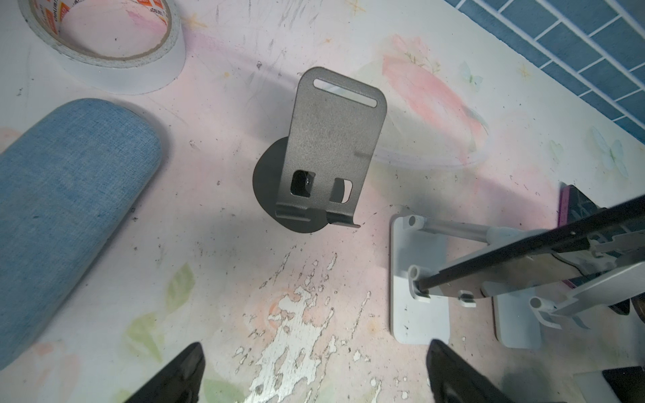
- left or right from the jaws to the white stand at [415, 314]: right
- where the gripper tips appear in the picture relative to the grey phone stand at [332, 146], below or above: below
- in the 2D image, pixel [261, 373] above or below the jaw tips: below
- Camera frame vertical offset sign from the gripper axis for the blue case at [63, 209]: up
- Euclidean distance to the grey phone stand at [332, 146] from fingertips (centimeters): 11
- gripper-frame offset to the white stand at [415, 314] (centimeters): right by 10, down by 8, forward by 9
